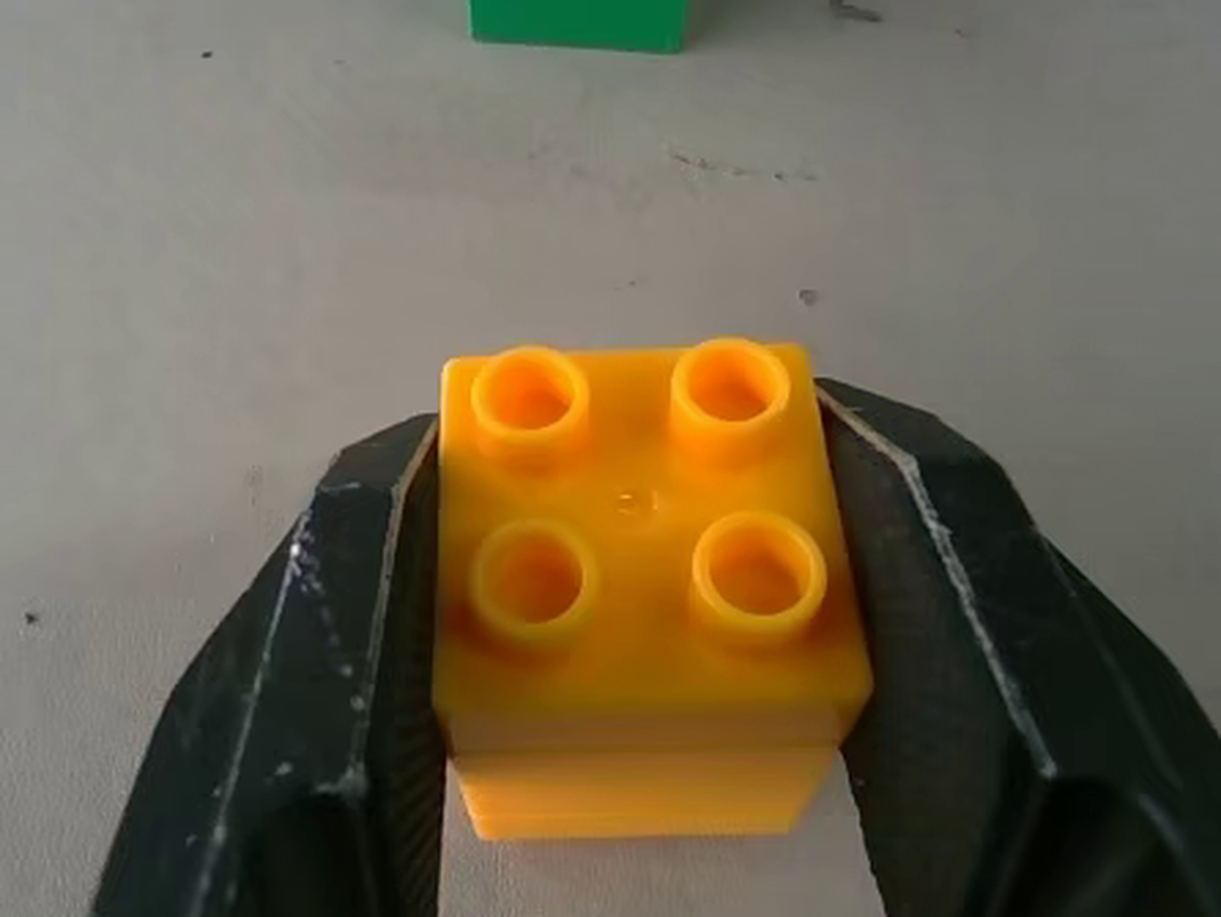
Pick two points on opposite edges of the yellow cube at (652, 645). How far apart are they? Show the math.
True size ≈ 4.1 cm
Edge pixels: (645, 350), (657, 832)
Size in the image = √((657 - 645)² + (832 - 350)²) = 482 px
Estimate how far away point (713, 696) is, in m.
0.079
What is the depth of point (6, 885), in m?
0.103
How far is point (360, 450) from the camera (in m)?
0.096
